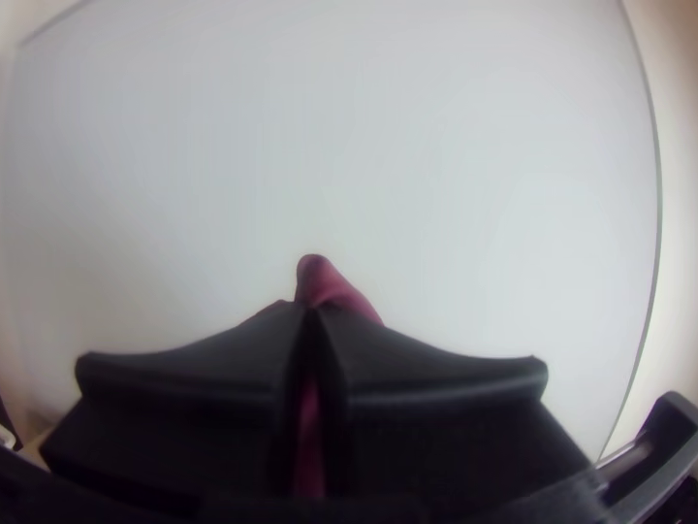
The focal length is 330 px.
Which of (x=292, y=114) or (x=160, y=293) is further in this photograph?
(x=160, y=293)

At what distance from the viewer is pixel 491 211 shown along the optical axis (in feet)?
1.74

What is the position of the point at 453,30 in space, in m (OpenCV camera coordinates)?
(0.200, -0.402, 0.469)

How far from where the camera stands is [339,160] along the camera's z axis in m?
0.53

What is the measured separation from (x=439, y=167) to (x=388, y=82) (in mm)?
166

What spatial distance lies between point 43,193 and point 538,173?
1130 millimetres

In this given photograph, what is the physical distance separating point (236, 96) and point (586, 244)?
71.5cm

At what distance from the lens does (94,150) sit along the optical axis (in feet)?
1.79

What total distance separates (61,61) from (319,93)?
73.8 cm

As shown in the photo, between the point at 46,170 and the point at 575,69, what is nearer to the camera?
the point at 575,69

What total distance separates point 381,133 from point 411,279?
24.8 centimetres

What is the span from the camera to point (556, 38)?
1.485 ft

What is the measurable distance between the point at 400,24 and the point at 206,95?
37.8 cm

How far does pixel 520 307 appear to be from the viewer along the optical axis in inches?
21.94

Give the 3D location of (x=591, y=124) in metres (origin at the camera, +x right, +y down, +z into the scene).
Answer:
(0.489, -0.245, 0.484)

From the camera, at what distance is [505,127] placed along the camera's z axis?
19.72 inches

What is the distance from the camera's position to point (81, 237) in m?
0.58

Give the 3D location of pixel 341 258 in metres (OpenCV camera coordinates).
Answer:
(-0.012, -0.006, 0.557)

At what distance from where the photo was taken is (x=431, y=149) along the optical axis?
51.6 centimetres

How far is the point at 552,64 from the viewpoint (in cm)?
46.7
